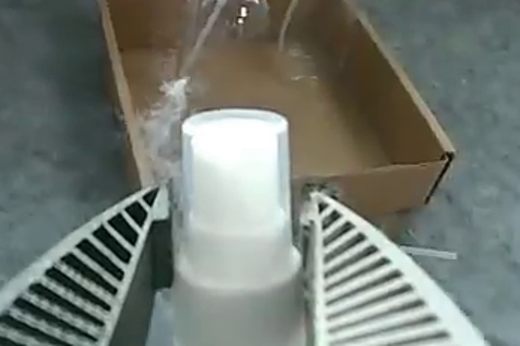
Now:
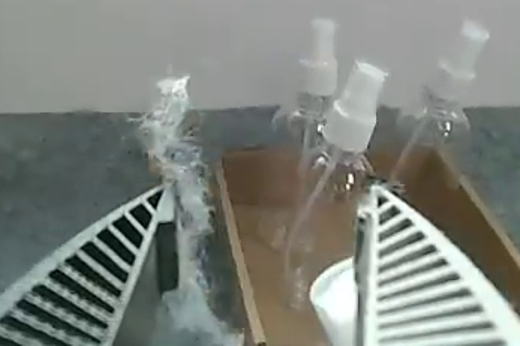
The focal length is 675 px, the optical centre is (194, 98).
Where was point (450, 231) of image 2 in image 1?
[346, 67]
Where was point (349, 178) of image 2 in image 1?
[242, 12]
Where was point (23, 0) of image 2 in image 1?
out of view
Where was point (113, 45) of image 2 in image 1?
out of view
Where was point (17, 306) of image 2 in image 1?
on the gripper
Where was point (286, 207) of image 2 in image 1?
[180, 50]
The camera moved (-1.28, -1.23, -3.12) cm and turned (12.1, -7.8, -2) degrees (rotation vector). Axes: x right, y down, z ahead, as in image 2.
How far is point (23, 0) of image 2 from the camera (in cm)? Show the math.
In image 1: out of view, so can't triangulate
Depth by eye: about 48.9 cm
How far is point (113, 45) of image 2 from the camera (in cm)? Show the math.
In image 1: out of view, so can't triangulate
Depth by eye: about 51.4 cm
